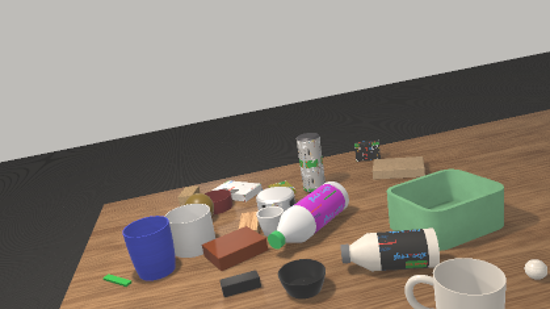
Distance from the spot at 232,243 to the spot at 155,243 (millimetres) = 141
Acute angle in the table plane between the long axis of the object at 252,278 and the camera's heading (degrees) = 77
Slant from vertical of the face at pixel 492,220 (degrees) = 0
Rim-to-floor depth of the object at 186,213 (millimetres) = 69
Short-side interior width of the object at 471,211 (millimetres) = 120
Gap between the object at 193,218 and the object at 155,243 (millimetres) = 9
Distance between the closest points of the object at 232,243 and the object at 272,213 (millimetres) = 22
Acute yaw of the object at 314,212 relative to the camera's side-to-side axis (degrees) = 52
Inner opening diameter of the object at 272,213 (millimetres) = 48
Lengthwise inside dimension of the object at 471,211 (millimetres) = 148
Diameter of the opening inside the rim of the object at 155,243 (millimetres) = 80
